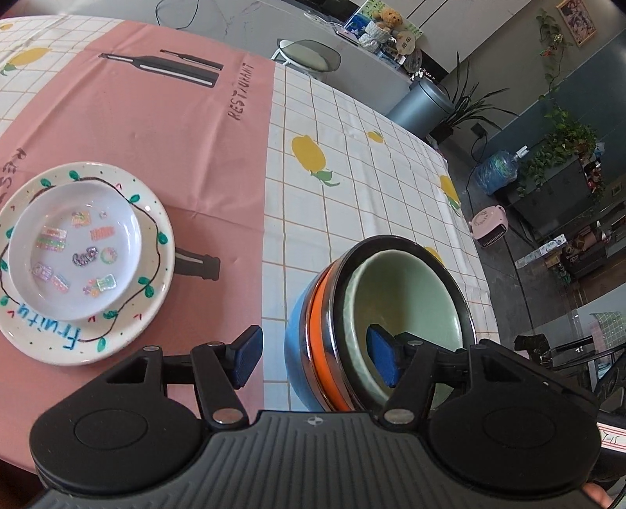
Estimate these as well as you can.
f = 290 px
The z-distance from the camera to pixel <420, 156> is 0.55 metres.
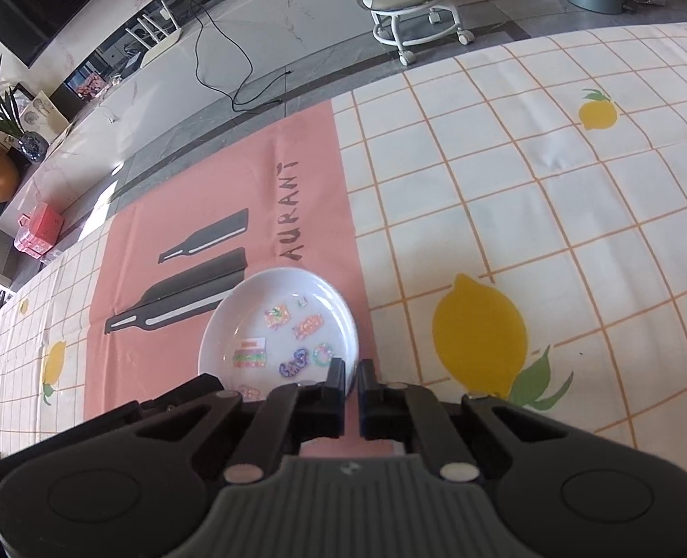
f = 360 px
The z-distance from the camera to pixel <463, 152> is 0.23 metres.
